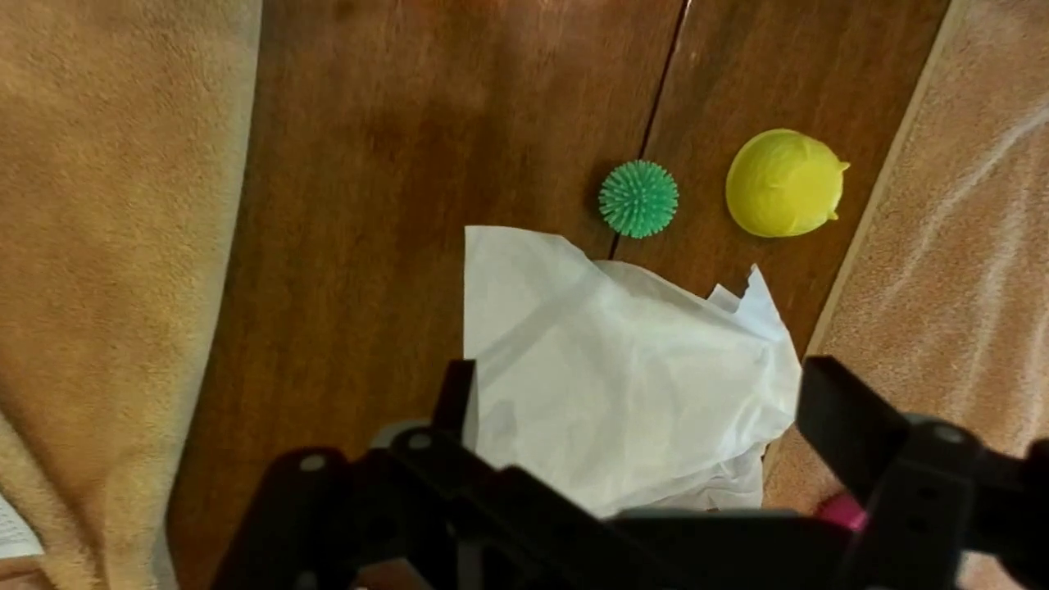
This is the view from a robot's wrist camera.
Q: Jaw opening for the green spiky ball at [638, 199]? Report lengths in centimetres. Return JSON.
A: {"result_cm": 3.9}
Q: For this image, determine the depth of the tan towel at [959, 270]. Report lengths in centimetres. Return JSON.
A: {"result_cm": 36.9}
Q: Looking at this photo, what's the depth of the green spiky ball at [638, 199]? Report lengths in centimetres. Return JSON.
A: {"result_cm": 29.6}
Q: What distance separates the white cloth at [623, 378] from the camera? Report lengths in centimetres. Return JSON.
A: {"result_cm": 34.2}
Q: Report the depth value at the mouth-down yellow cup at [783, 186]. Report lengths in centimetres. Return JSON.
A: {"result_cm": 30.4}
